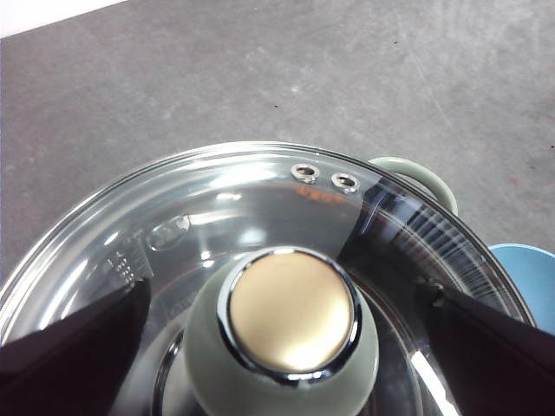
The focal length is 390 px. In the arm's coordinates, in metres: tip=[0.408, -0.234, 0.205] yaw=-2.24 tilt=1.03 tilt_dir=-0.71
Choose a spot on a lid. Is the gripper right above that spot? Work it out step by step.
Lid: at (201, 208)
Going straight down, the gripper lands at: (283, 288)
Gap right in the image: about -0.042 m
Gap up in the image: about 0.074 m
Image right, in the arm's axes = (cos(yaw), sin(yaw)) = (cos(-2.24), sin(-2.24)) = (-0.620, -0.784)
Image up, in the arm's axes = (-sin(yaw), cos(yaw)) = (0.784, -0.620)
Move = gap right * image right + gap up * image up = -0.042 * (-0.620, -0.784) + 0.074 * (0.784, -0.620) = (0.084, -0.013) m
New position = tip + move = (0.408, -0.234) + (0.084, -0.013) = (0.492, -0.247) m
Distance to move = sqrt(0.084^2 + (-0.013)^2) = 0.085 m
Lined up (within 0.02 m)? 0.085 >= 0.02, so no
